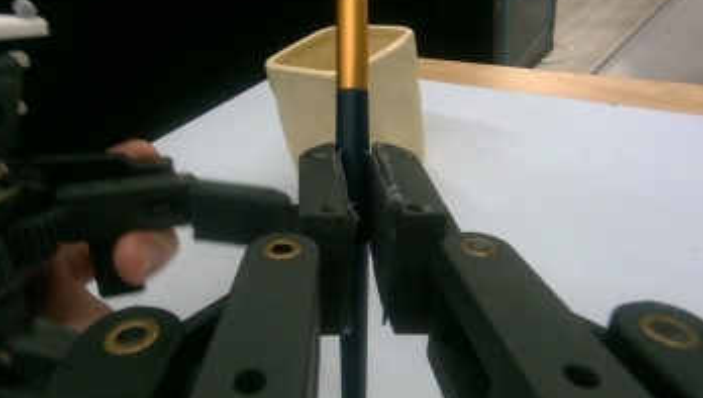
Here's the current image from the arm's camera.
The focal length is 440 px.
<question>What's the distance from my viewpoint to the cup at column 299, row 95, in centimetres?</question>
<answer>about 28.3 centimetres</answer>
<question>Ranking the spot at pixel column 79, row 162 and the spot at pixel column 405, row 7 by distance from the camera, which comes out farther?</question>
<answer>the spot at pixel column 405, row 7</answer>
<question>Distance between the spot at pixel column 449, row 168 and the cup at column 299, row 95 please
[centimetres]</question>
<answer>about 13.9 centimetres</answer>
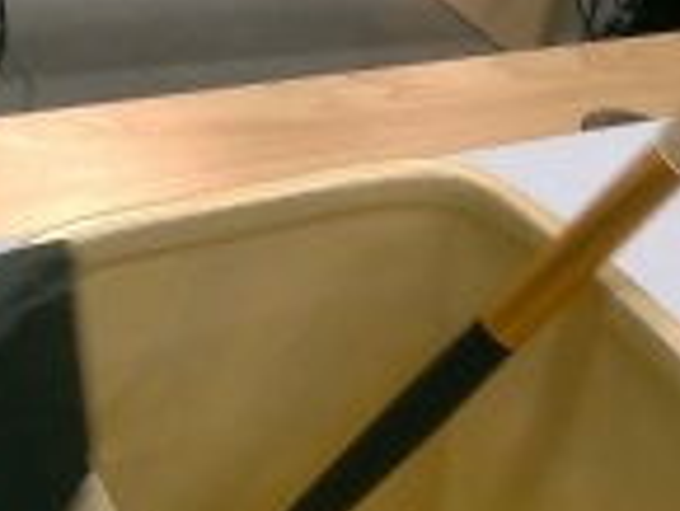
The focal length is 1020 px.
<question>What's the distance from my viewpoint to the spot at pixel column 143, row 382, in centimetres?</question>
<answer>about 15.1 centimetres</answer>
<question>Ranking the spot at pixel column 485, row 246 and the brush at column 443, row 396 by distance from the camera, which comes out farther?</question>
<answer>the spot at pixel column 485, row 246</answer>
<question>Distance between the spot at pixel column 485, row 246 and the brush at column 443, row 396 please
[centimetres]</question>
<answer>about 3.4 centimetres</answer>
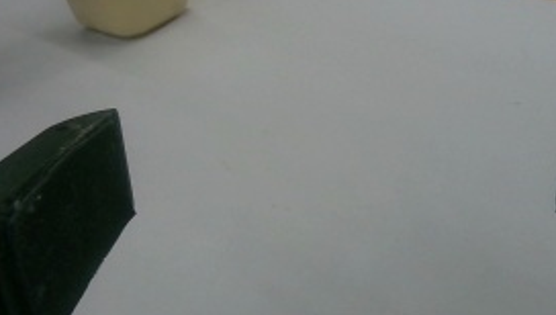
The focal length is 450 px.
<question>What's the distance from my viewpoint to the spot at pixel column 336, row 86, in centimetres?</question>
<answer>about 29.4 centimetres</answer>
<question>Ranking the spot at pixel column 289, row 5 and the spot at pixel column 41, row 174 by distance from the camera, which comes out farther?</question>
<answer>the spot at pixel column 289, row 5</answer>
<question>Distance between the spot at pixel column 209, row 209 and the spot at pixel column 289, row 5 please
[centimetres]</question>
<answer>about 25.1 centimetres</answer>
